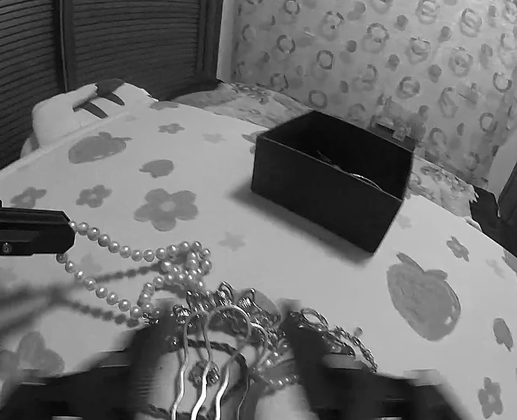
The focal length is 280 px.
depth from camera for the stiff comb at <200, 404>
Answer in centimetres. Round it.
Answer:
11
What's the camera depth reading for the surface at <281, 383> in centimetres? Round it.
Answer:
13
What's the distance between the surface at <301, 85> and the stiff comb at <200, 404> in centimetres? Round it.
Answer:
219
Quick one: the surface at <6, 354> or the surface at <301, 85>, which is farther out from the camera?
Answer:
surface at <301, 85>
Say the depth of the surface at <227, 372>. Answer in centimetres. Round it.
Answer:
13
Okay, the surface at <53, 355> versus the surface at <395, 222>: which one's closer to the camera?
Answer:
surface at <53, 355>
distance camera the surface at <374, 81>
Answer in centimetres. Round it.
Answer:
174
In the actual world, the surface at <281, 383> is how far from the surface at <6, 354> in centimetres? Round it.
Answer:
17
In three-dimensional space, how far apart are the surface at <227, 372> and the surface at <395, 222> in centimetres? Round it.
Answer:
22
